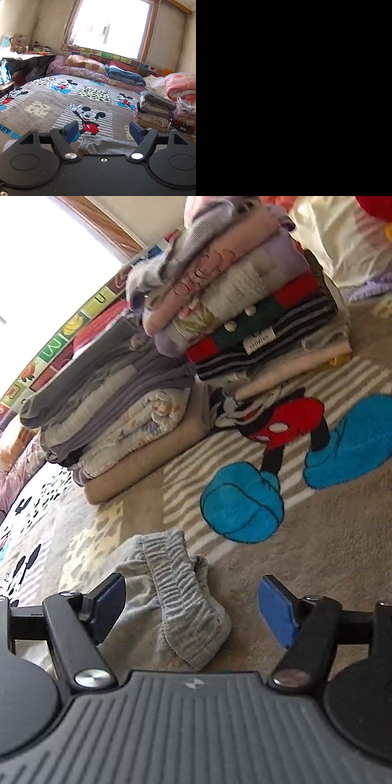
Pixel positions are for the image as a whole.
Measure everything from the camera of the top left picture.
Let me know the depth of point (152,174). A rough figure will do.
It's about 4 centimeters away.

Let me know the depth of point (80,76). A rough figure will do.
It's about 147 centimeters away.

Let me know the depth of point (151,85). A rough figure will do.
It's about 151 centimeters away.

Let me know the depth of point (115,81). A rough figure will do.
It's about 149 centimeters away.

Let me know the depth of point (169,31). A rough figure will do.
It's about 157 centimeters away.

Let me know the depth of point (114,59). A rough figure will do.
It's about 183 centimeters away.

